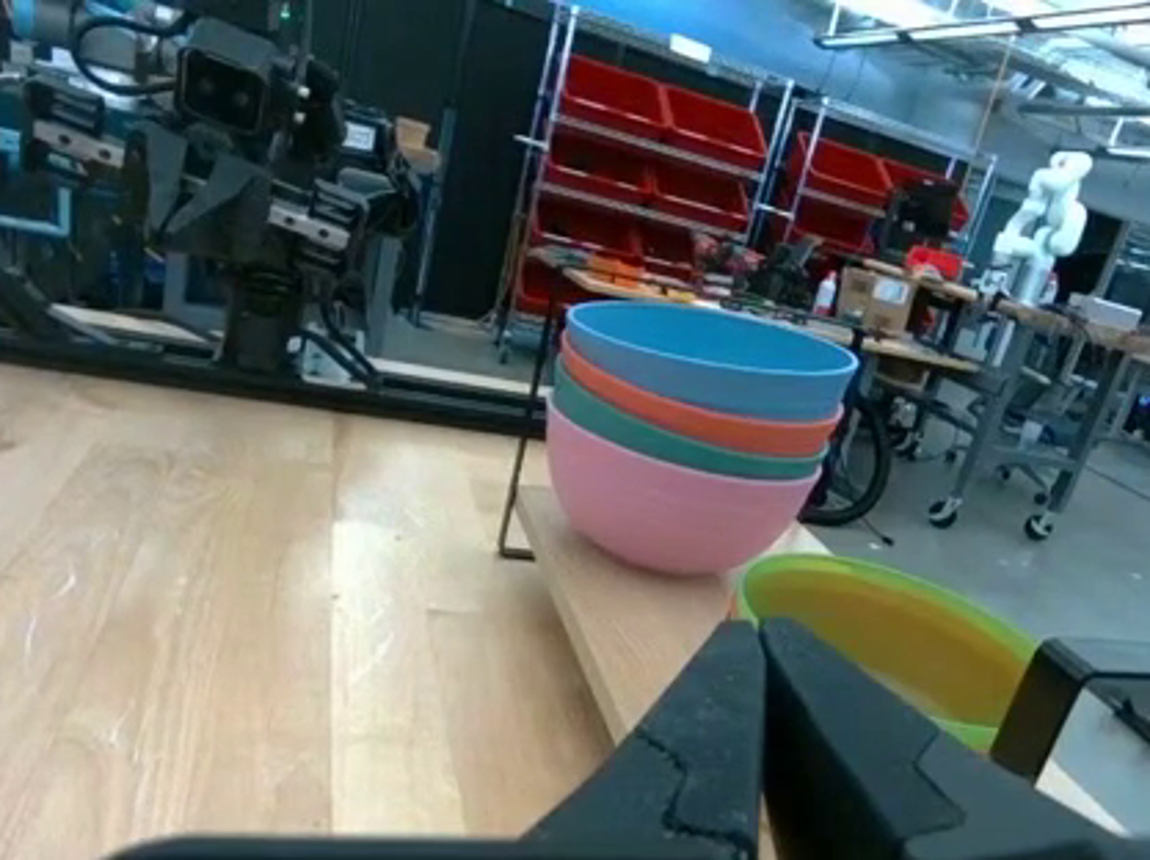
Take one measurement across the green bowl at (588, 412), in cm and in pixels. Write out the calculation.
Physical size ≈ 12.5 cm
Edge pixels: (554, 393), (800, 476)
Size in the image = √((800 − 554)² + (476 − 393)²) = 260 px
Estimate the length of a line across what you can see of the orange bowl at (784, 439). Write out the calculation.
Physical size ≈ 12.4 cm
Edge pixels: (569, 374), (822, 440)
Size in the image = √((822 − 569)² + (440 − 374)²) = 261 px
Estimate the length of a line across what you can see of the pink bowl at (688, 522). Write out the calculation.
Physical size ≈ 11.9 cm
Edge pixels: (549, 474), (778, 534)
Size in the image = √((778 − 549)² + (534 − 474)²) = 237 px
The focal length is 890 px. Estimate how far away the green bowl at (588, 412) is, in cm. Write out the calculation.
Distance from the camera = focal length × physical size ÷ size in the image = 890 × 12.5 ÷ 260 = 42.8 cm
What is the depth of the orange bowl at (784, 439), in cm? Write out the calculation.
Distance from the camera = focal length × physical size ÷ size in the image = 890 × 12.4 ÷ 261 = 42.3 cm
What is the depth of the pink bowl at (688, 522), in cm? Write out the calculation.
Distance from the camera = focal length × physical size ÷ size in the image = 890 × 11.9 ÷ 237 = 44.7 cm
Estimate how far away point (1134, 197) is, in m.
5.532
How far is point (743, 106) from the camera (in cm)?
468.5
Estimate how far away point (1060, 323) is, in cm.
360.5
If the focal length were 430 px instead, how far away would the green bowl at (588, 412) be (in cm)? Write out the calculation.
Distance from the camera = focal length × physical size ÷ size in the image = 430 × 12.5 ÷ 260 = 20.7 cm
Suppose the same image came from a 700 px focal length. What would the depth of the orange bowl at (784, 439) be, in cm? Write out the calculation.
Distance from the camera = focal length × physical size ÷ size in the image = 700 × 12.4 ÷ 261 = 33.3 cm
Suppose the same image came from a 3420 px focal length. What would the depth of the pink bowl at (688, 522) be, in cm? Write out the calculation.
Distance from the camera = focal length × physical size ÷ size in the image = 3420 × 11.9 ÷ 237 = 171.7 cm
